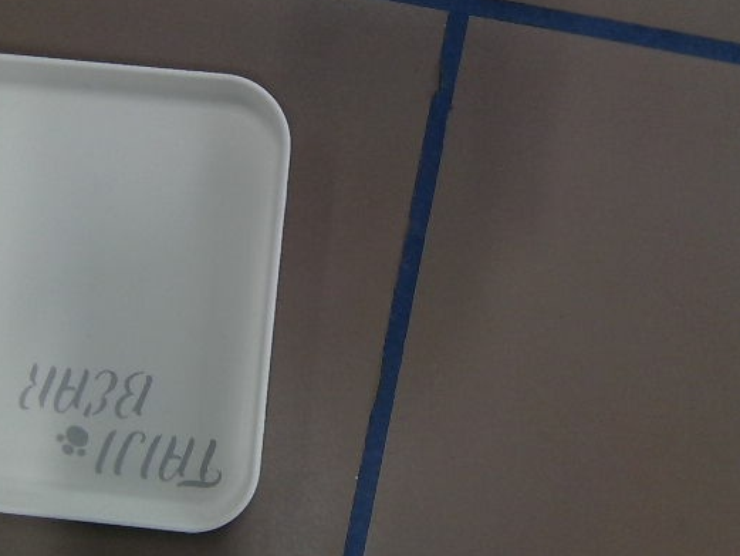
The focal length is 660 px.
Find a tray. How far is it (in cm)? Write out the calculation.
Position in the image: (100, 233)
Endpoints: (29, 515), (70, 60)
Span in the image = sqrt((70 - 29)^2 + (515 - 60)^2) = 457 px
Physical span: about 22.8 cm
Depth = focal length * physical span / span in the image = 660 * 22.8 / 457 = 32.9 cm
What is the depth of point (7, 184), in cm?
32.9
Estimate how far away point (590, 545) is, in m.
0.334
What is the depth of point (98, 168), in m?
0.328
